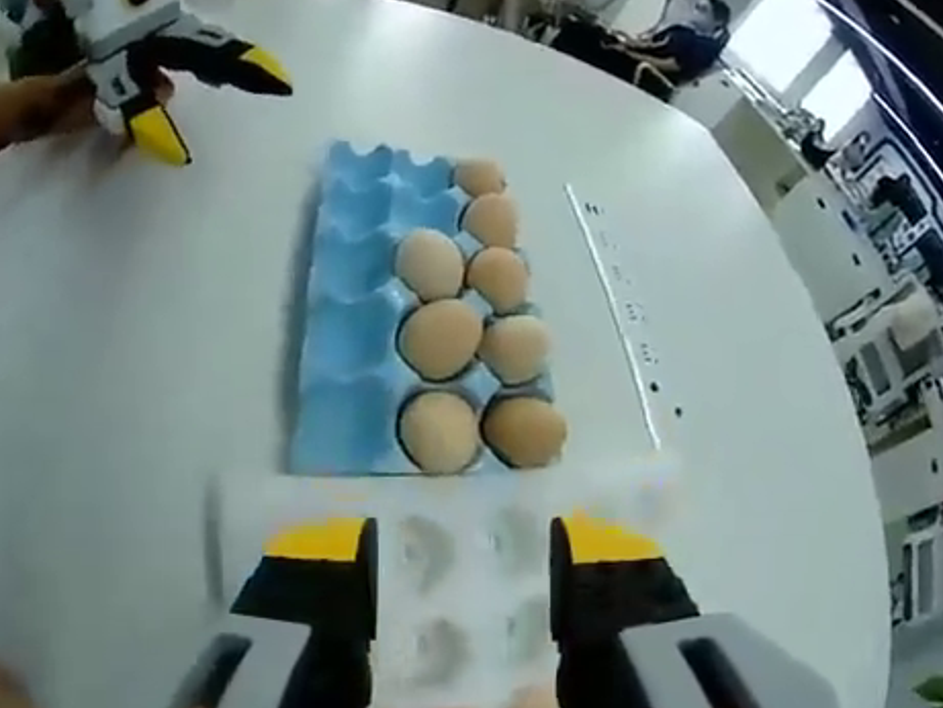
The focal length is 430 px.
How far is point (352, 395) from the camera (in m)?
0.216
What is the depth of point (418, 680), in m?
0.147
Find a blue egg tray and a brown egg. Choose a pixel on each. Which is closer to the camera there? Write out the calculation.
Blue egg tray: pixel (379, 193), depth ≈ 29.4 cm
Brown egg: pixel (524, 428), depth ≈ 22.5 cm
Depths: 22.5 < 29.4
Closer to the camera: brown egg
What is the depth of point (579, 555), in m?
0.080
